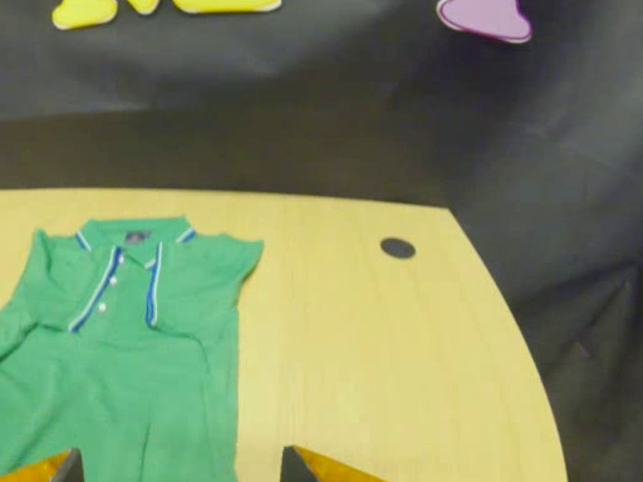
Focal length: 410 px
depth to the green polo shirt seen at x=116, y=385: 0.315 m.
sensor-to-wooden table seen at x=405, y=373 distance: 0.401 m.
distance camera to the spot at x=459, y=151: 0.639 m.
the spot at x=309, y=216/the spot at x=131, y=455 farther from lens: The spot at x=309, y=216.
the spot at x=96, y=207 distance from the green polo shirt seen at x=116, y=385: 0.417 m.
